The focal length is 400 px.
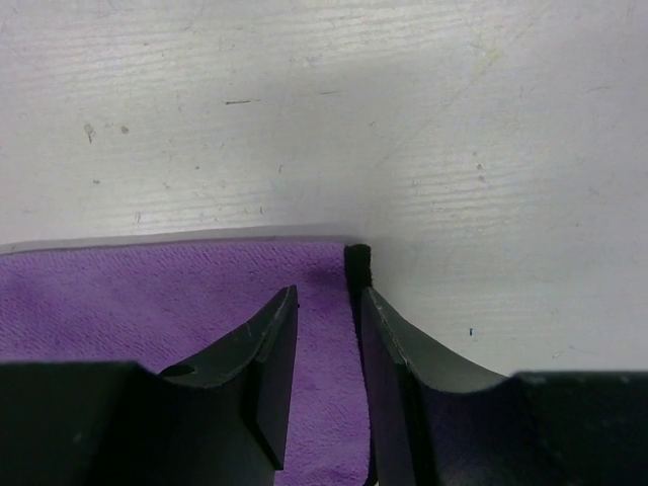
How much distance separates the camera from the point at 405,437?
64mm

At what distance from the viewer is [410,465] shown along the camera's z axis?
0.066 m

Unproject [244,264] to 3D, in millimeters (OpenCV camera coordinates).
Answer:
(-37, 7, 170)

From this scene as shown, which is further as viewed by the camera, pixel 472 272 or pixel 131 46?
pixel 472 272

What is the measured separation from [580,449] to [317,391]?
17.4cm

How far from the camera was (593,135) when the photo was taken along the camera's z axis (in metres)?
0.146

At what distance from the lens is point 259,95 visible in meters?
0.149

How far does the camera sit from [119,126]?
6.15 inches

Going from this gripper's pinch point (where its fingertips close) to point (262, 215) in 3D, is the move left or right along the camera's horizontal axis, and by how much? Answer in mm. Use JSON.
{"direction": "left", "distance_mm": 28}

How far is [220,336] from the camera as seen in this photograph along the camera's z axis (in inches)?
7.28

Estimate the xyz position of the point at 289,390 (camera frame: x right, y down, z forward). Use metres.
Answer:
(-0.013, 0.043, 0.120)

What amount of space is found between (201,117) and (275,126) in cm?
2.9

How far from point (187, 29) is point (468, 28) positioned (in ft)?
0.324

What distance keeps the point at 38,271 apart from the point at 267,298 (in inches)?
4.11

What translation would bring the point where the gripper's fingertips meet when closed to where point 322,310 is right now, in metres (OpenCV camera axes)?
(-0.003, 0.009, 0.027)

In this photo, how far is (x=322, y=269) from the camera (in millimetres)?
169

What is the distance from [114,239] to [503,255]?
0.170 meters

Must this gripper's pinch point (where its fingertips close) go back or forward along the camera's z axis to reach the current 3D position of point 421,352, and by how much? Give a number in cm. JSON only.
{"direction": "back", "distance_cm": 6.3}

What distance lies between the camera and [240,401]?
0.207 feet

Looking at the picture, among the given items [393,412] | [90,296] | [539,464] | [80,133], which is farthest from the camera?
[90,296]

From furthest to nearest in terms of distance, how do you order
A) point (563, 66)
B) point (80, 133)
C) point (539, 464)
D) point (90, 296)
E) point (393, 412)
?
point (90, 296), point (80, 133), point (563, 66), point (393, 412), point (539, 464)

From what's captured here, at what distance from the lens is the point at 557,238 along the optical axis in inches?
6.42

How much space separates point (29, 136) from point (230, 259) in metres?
0.095

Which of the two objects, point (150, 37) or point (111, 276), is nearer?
point (150, 37)

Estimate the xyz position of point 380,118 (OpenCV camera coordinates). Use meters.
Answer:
(0.018, -0.049, 0.149)

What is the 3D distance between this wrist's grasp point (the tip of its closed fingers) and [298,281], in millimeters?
26

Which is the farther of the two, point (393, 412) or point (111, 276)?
point (111, 276)
